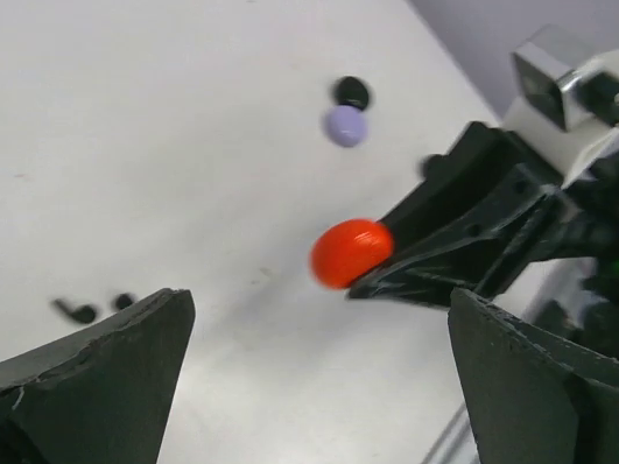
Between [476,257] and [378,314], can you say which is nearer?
[476,257]

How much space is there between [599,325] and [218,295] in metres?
0.356

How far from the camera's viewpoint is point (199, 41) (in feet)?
1.652

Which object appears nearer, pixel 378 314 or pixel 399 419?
pixel 399 419

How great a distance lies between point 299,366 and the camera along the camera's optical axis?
40.7cm

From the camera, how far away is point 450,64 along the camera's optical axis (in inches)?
28.57

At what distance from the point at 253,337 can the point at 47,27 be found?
0.341 meters

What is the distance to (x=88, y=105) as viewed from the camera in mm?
413

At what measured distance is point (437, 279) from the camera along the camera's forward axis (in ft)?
0.895

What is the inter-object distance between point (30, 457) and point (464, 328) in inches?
4.16

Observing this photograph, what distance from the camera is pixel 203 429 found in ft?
1.149

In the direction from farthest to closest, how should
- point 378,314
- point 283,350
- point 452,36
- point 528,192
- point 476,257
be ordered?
1. point 452,36
2. point 378,314
3. point 283,350
4. point 476,257
5. point 528,192

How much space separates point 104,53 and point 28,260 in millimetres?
218

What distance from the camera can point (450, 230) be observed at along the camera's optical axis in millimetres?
252

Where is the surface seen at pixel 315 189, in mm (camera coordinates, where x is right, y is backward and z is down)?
(6, -497, -46)

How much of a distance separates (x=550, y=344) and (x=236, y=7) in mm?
558

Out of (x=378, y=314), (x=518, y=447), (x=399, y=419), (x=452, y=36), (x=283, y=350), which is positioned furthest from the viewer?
(x=452, y=36)

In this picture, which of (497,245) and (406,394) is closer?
(497,245)

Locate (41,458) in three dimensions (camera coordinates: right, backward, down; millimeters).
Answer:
(-43, -73, 37)

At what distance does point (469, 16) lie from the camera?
692mm

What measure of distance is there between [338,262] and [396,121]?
403 mm

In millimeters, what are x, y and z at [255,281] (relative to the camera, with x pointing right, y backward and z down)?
(-49, -421, 46)

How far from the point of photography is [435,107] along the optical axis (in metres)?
0.659
